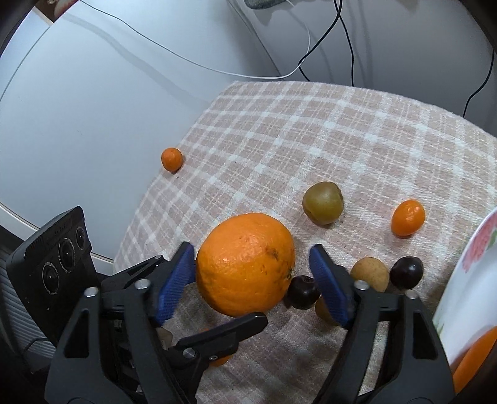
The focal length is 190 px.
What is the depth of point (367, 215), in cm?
13.0
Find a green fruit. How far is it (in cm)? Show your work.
Pixel: (323, 199)
Endpoints: (312, 185), (335, 220)
Apparent span = √((335 - 312)² + (220 - 185)²) = 42 px
Real span ≈ 3.1 cm
Depth = focal length × real span / apparent span = 190 × 3.1 / 42 = 14.0 cm
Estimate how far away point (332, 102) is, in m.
0.19
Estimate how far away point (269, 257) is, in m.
0.10
